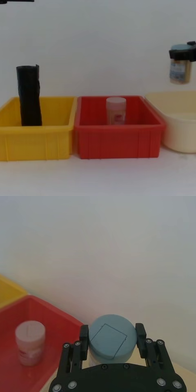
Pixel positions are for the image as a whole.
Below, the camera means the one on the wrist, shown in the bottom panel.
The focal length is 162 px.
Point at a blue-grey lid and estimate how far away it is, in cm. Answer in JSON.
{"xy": [110, 337], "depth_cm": 15.7}
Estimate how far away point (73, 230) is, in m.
0.358
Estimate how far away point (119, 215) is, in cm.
30.4
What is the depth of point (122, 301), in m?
0.378
